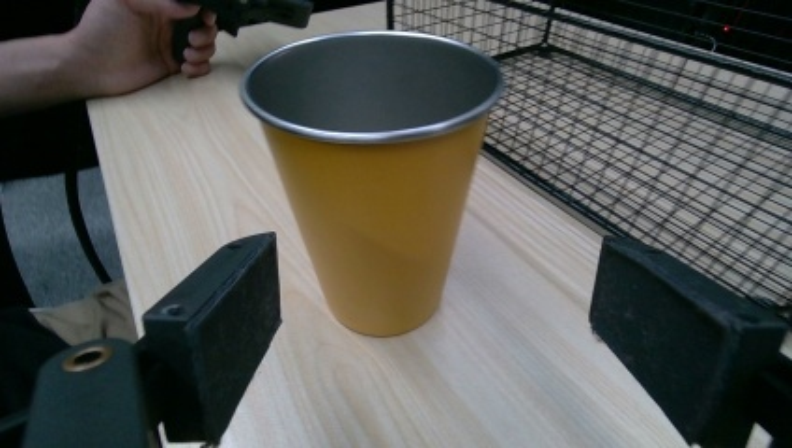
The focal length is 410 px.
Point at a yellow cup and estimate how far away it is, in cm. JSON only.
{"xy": [378, 176], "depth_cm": 11.5}
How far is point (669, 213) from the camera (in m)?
0.248
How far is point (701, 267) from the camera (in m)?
0.212
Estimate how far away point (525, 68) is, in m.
0.410
